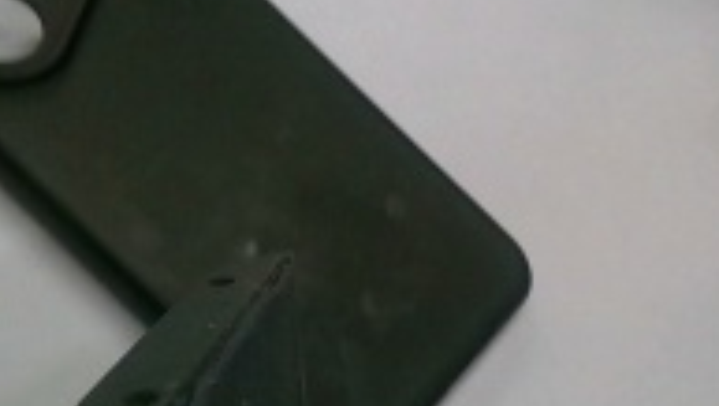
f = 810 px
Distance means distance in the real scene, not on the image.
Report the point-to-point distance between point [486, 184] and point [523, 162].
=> I get 0.6 inches.
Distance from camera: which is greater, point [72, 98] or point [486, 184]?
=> Point [486, 184] lies farther out.
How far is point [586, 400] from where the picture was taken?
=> Maybe 7.5 inches.
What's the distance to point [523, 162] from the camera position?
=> About 8.9 inches.
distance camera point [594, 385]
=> Looks like 7.6 inches.
